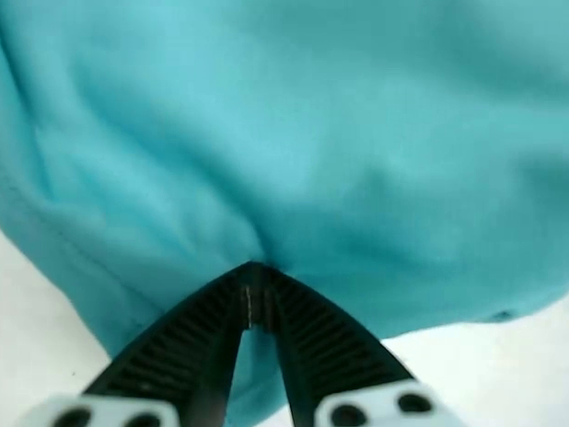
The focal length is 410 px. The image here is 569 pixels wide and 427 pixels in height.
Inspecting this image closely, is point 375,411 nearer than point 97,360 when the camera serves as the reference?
Yes

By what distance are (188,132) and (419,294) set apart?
0.256 feet

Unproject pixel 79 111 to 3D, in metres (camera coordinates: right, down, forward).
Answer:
(-0.056, -0.028, 0.113)

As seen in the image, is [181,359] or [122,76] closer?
[181,359]

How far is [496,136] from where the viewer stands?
11.3cm

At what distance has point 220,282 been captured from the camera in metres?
0.112

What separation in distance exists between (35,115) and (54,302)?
54 mm

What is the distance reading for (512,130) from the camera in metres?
0.112

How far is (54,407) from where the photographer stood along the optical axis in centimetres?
7.2

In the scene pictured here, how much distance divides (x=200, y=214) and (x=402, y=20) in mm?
75

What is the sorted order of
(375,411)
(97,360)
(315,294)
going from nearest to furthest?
(375,411)
(315,294)
(97,360)

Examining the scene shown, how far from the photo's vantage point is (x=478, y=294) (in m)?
0.117

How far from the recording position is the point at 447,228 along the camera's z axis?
114mm

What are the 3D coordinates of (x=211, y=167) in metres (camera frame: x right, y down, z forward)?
(-0.020, -0.013, 0.114)

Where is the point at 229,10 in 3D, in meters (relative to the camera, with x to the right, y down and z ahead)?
(-0.014, -0.053, 0.109)

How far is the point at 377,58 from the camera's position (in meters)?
0.112

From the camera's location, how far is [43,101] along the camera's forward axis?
113 millimetres

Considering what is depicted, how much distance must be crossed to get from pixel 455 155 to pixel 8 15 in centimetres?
12.4

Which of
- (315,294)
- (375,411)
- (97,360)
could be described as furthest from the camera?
(97,360)

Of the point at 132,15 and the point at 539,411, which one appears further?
the point at 539,411

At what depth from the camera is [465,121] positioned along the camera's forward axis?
114mm

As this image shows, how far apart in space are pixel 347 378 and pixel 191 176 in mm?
67

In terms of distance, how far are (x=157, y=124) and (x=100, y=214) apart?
0.030 metres
